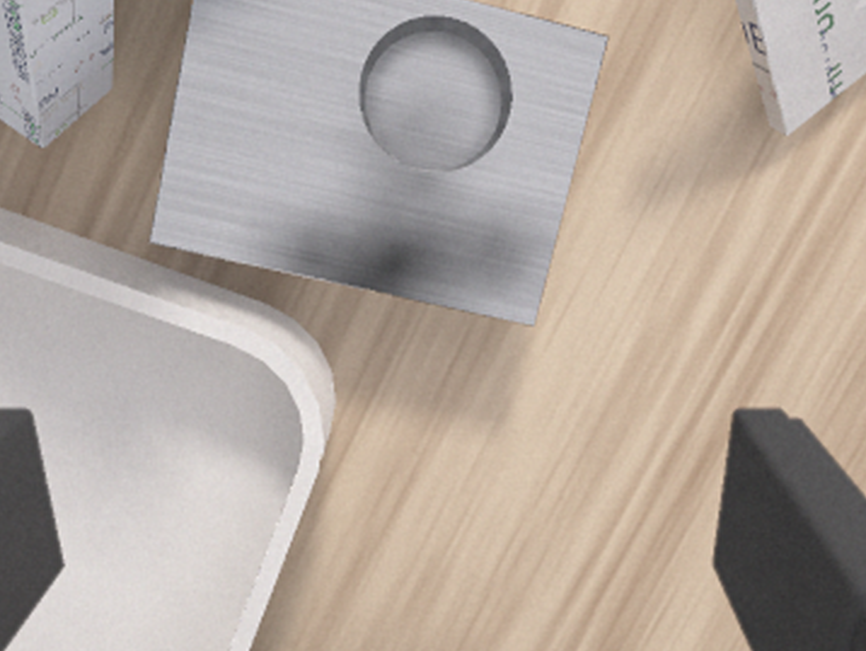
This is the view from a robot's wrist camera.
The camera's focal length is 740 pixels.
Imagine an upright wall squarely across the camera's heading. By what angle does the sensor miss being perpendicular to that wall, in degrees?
~14°
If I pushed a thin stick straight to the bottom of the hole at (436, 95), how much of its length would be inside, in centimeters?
~2.7 cm
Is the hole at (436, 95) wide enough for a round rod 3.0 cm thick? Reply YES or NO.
YES
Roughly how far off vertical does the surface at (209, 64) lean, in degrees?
~90°
